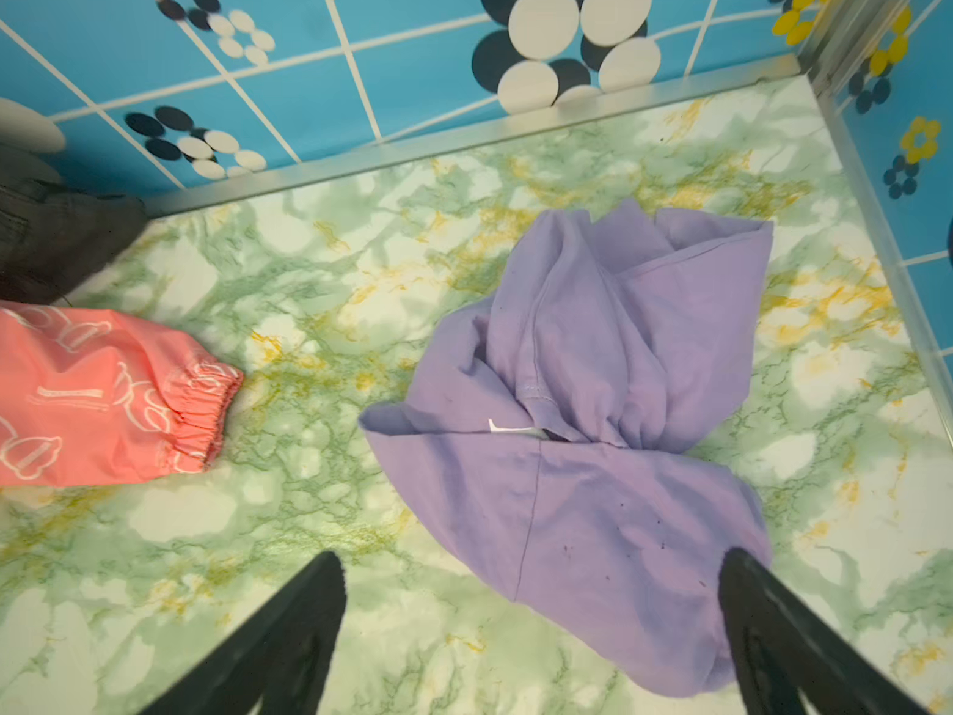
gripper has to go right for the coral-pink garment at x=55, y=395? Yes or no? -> No.
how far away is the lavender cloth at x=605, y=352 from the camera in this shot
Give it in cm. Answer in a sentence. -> From the look of it, the lavender cloth at x=605, y=352 is 24.6 cm from the camera.
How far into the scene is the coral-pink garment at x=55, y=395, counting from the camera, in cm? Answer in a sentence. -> The coral-pink garment at x=55, y=395 lies at roughly 30.4 cm from the camera.
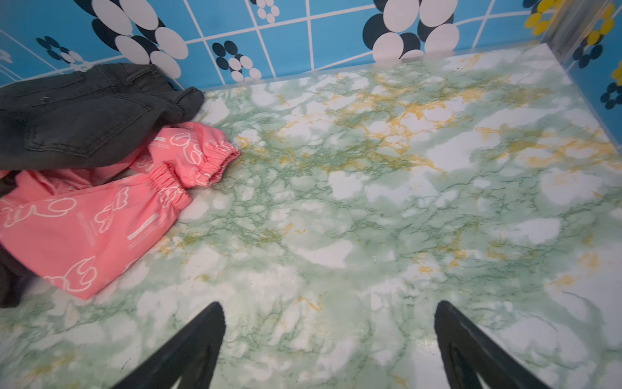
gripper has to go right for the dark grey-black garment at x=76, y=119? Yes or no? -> No.
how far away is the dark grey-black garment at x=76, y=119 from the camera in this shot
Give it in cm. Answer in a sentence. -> From the look of it, the dark grey-black garment at x=76, y=119 is 31.2 cm from the camera.
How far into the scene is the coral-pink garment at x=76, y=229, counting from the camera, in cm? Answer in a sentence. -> The coral-pink garment at x=76, y=229 lies at roughly 28.0 cm from the camera.
